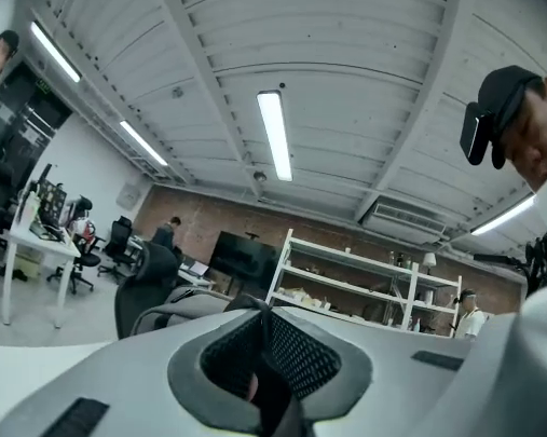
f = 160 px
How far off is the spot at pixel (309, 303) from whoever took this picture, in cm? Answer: 213.6 centimetres.
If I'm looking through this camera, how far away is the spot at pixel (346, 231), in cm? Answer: 305.3 centimetres.
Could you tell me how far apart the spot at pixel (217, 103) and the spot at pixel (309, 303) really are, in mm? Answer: 2852 millimetres.
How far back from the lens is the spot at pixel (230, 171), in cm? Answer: 331.1 centimetres.
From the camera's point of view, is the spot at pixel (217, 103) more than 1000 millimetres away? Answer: Yes.
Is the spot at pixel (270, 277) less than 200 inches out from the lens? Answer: Yes.
